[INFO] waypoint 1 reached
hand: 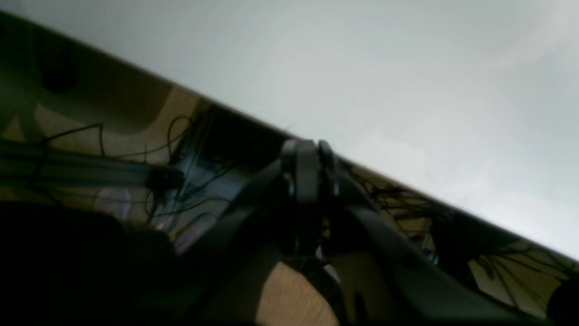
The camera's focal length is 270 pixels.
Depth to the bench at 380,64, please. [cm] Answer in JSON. {"result_cm": 18.9}
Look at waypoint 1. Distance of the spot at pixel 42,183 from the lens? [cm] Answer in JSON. {"result_cm": 44.5}
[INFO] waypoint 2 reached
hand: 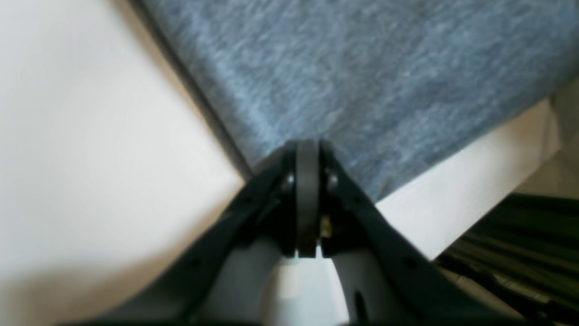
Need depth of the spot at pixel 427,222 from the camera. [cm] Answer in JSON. {"result_cm": 13.6}
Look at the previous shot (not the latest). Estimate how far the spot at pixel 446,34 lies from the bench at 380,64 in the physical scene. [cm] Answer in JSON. {"result_cm": 5.0}
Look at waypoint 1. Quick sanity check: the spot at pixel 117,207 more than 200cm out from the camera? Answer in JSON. {"result": false}
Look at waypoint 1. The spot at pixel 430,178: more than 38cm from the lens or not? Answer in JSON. {"result": false}
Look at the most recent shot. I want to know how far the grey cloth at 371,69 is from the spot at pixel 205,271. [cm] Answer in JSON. {"result_cm": 10.3}
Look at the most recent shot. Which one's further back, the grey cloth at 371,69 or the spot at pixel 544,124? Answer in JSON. {"result": "spot at pixel 544,124"}
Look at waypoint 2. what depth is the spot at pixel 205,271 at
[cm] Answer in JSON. {"result_cm": 6.2}
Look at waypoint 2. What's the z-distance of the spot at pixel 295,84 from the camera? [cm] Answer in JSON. {"result_cm": 11.5}
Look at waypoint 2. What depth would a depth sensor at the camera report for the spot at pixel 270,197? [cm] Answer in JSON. {"result_cm": 9.0}
